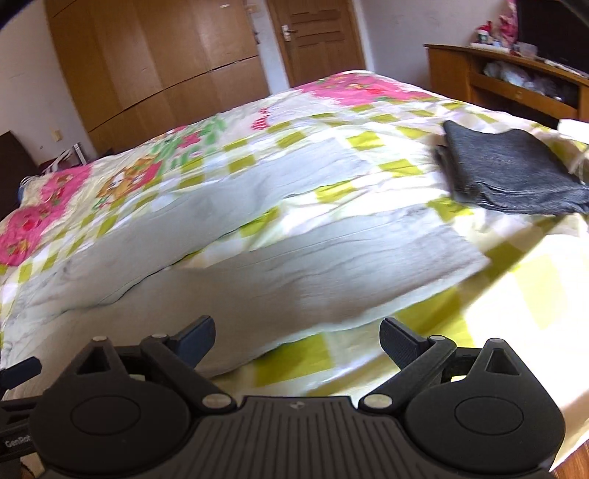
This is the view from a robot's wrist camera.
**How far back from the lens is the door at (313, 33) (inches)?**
85.3

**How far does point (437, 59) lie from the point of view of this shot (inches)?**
42.6

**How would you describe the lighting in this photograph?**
Bright and even

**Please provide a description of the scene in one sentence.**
A black two-fingered gripper is positioned over a bed with a colourful checked cover, on which a pale garment is spread out and a dark grey one lies folded.

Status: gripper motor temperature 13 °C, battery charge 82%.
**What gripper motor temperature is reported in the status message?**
13 °C

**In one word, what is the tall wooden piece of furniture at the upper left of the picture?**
Wardrobe

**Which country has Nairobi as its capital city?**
Kenya

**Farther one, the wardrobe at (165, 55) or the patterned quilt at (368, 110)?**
wardrobe

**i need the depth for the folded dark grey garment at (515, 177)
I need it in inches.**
10.4

